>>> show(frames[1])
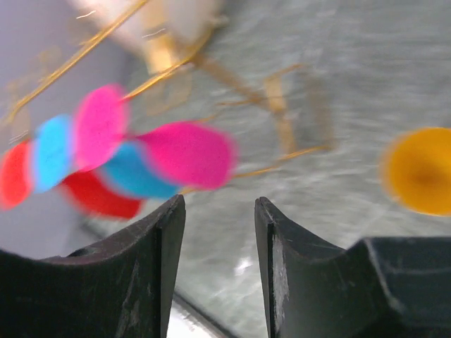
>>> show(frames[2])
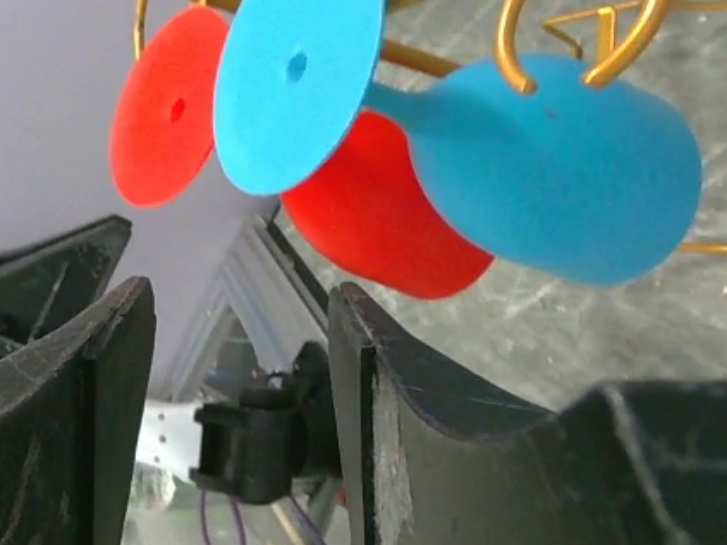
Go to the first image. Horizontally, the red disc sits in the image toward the left.
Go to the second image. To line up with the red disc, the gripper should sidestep left.
